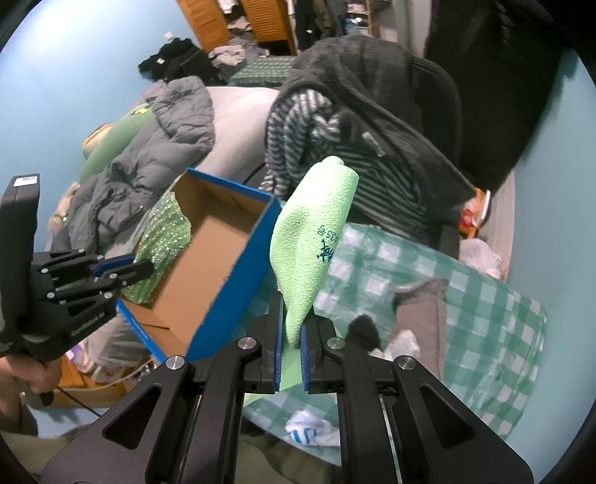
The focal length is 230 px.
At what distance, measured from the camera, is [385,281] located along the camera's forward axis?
13.70 inches

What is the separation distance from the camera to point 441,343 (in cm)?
25.4

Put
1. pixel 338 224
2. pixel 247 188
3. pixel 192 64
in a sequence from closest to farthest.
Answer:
pixel 338 224 → pixel 247 188 → pixel 192 64

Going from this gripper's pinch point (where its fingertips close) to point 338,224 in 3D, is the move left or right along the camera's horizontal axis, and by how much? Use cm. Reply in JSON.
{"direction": "right", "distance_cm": 2.2}

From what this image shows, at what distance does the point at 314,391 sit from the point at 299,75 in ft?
1.789

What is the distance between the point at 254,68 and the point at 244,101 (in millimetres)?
766

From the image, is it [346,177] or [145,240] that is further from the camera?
[145,240]

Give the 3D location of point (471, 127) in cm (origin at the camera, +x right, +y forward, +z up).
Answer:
(73.1, 61.9, 45.3)

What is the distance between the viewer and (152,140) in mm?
1032

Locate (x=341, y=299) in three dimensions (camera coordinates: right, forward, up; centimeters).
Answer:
(8.5, 35.5, -9.5)

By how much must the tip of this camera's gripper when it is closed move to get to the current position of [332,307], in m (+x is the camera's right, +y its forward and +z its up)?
(0.070, 0.224, -0.071)

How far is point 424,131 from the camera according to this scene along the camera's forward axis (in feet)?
1.255

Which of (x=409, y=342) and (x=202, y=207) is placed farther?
(x=202, y=207)

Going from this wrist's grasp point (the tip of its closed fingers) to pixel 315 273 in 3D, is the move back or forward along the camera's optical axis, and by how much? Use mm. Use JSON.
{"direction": "back", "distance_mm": 25}

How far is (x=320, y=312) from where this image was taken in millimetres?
356

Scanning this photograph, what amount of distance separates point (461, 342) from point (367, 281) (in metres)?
0.203

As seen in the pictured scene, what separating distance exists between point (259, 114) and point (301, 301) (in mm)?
1160

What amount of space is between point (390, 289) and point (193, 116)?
1.195 metres

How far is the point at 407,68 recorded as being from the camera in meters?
0.317

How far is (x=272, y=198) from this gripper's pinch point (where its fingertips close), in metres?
0.221

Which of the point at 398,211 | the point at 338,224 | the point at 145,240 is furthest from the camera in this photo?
the point at 398,211

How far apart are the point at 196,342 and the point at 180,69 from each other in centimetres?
199.9

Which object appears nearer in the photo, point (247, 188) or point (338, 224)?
point (338, 224)

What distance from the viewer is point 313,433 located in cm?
23.9

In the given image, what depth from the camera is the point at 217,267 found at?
43.5cm

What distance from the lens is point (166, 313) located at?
42.3cm

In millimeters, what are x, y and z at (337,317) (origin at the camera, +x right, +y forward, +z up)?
(78, 346, -122)
